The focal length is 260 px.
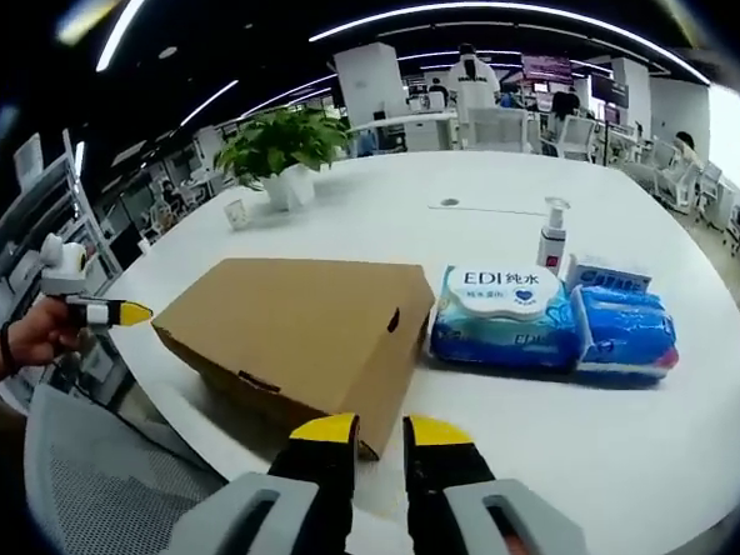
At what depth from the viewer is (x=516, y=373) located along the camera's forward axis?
0.703 feet

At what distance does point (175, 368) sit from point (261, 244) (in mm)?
352

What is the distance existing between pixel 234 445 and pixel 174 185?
6410 mm

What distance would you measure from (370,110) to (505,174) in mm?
5002

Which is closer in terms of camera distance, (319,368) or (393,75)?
(319,368)

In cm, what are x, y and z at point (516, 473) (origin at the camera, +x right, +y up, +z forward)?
(11.5, -15.3, 14.1)

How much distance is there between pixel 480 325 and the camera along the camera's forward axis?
208 mm

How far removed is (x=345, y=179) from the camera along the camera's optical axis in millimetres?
888

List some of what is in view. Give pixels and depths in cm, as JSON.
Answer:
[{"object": "pump bottle", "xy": [550, 248], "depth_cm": 24.5}, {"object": "wet-wipe packs", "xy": [503, 313], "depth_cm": 19.9}]

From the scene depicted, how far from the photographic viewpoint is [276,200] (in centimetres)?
74.6

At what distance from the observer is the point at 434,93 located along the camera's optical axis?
13.820 feet

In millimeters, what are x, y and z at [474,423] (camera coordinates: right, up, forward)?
(89, -124, 189)

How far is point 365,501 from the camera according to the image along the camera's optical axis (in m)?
0.154

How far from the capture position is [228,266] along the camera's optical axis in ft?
0.989

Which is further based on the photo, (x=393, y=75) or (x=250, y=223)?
(x=393, y=75)

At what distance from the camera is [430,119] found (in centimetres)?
266.7

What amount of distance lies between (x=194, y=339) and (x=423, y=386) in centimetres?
21.7

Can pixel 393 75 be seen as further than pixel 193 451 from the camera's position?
Yes
